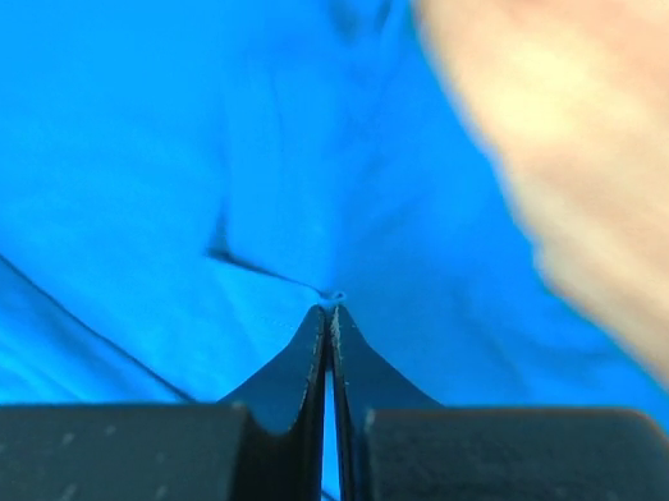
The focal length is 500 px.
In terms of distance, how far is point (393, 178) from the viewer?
0.685 ft

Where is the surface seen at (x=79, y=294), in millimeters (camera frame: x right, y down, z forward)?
(-123, 21, 238)

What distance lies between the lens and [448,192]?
20.6 centimetres

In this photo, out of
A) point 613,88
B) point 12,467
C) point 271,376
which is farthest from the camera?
point 613,88

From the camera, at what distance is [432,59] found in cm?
20.0

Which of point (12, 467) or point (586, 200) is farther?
point (586, 200)

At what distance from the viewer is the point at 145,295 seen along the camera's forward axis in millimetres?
234

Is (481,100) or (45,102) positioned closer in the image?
(481,100)

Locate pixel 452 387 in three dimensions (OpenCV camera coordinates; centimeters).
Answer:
(5.2, 6.1, 21.9)

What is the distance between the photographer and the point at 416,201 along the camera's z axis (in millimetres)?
209

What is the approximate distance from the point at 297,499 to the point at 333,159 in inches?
6.72

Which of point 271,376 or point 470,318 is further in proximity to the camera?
point 470,318

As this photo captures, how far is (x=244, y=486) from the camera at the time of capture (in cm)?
3.7

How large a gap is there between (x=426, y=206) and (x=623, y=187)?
0.079 m

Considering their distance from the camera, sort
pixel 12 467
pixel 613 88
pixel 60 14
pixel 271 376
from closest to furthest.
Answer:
pixel 12 467 → pixel 271 376 → pixel 613 88 → pixel 60 14

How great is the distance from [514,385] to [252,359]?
0.118 metres

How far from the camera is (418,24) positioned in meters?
0.198

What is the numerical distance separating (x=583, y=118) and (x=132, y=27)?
0.633 feet

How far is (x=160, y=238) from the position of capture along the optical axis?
0.748ft

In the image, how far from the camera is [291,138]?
212 millimetres

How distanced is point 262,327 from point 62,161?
0.398ft

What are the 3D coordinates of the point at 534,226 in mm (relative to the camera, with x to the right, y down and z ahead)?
(83, -10, 205)

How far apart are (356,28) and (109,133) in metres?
0.119
